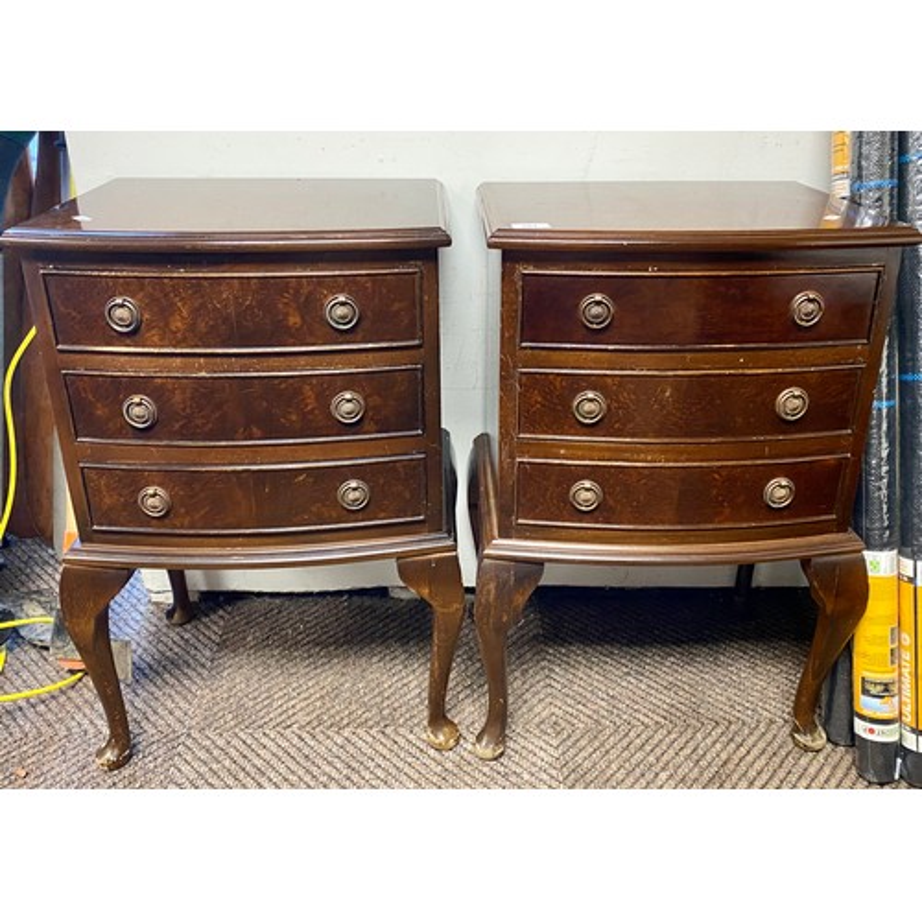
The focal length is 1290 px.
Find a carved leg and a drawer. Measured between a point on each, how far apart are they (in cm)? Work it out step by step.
Carved leg: at (98, 648), depth ≈ 148.7 cm
Drawer: at (235, 310), depth ≈ 132.5 cm
Offset in the image plane ≈ 41.5 cm
Depth offset = 148.7 - 132.5 = 16.2 cm
Distance = sqrt(offset in the image plane^2 + depth offset^2) = sqrt(41.5^2 + 16.2^2) = 44.5 cm
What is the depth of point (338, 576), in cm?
183.8
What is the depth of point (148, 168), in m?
1.61
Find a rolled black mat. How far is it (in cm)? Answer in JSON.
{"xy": [884, 419], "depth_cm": 147.0}
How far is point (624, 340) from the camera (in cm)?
132.6
